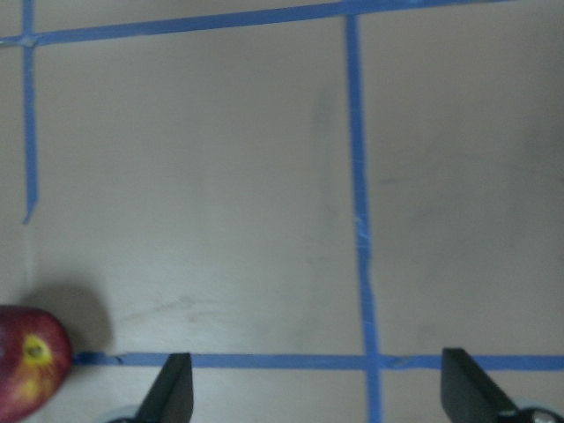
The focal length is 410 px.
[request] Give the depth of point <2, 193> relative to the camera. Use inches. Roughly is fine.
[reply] Roughly 12 in.
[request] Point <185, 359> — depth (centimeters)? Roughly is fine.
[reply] Point <185, 359> sits about 14 cm away.
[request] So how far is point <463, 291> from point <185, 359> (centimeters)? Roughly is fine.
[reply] Close to 20 cm.
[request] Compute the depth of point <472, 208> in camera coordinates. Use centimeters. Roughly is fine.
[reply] Around 26 cm.
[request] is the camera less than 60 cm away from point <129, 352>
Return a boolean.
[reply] true
